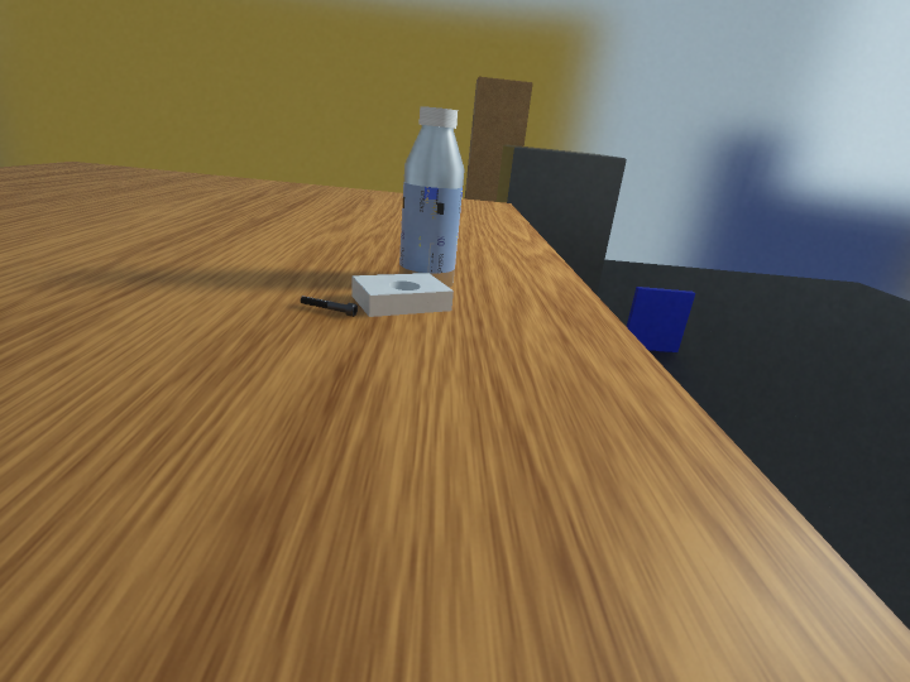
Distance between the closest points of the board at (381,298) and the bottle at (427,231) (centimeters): 0.5cm
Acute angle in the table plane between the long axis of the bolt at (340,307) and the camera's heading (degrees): 75 deg
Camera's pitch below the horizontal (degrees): 23 deg
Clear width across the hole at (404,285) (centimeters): 2.4cm
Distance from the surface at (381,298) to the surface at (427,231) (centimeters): 8.6cm
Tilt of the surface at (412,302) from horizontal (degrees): 90 deg
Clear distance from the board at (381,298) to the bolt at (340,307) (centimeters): 0.7cm
